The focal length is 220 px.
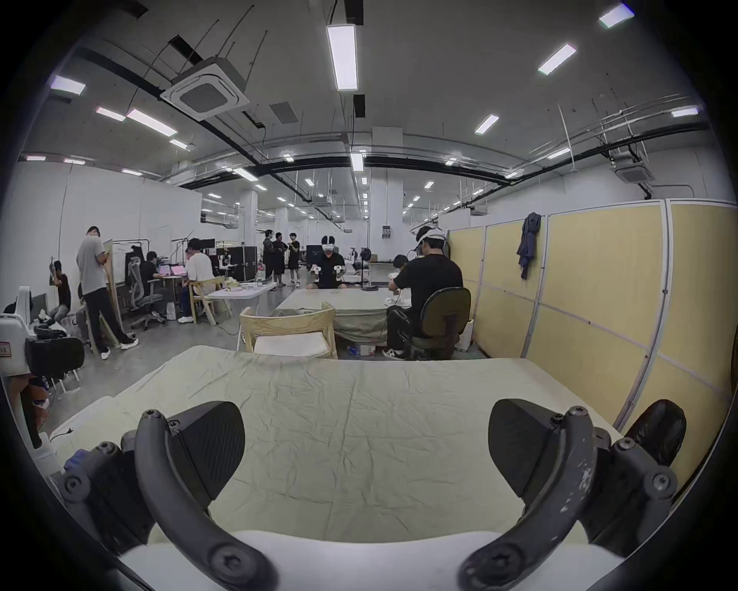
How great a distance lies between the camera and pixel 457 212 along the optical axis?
3178 mm

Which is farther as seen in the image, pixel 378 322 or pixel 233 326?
pixel 233 326

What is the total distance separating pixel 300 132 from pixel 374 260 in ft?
16.726

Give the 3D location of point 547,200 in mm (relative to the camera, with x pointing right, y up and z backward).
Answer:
(6591, 3530, -5754)

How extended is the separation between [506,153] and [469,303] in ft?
27.691

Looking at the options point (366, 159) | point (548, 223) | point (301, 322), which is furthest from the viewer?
point (366, 159)

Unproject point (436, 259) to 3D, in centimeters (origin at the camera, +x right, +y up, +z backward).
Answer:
(48.2, 26.3, -152.0)

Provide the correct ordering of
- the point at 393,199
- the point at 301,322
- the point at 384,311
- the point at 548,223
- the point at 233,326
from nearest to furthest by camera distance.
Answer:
the point at 301,322, the point at 548,223, the point at 384,311, the point at 233,326, the point at 393,199

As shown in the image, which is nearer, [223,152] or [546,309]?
[546,309]

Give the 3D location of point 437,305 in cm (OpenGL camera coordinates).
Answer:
(44.9, -6.5, -140.0)

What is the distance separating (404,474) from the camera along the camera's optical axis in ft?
1.409

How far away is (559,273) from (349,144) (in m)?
6.149

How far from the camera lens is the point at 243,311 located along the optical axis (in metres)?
1.112

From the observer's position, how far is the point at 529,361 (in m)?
0.969

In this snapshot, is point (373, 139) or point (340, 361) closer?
point (340, 361)

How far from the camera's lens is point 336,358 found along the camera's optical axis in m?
1.306

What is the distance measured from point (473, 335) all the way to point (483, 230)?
121.9cm

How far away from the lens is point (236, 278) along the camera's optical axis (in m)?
5.821

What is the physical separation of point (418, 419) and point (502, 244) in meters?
1.880

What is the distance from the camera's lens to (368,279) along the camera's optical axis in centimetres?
655.9

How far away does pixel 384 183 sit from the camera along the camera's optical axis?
6.114 m

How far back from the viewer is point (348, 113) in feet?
15.965

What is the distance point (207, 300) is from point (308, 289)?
5.163ft
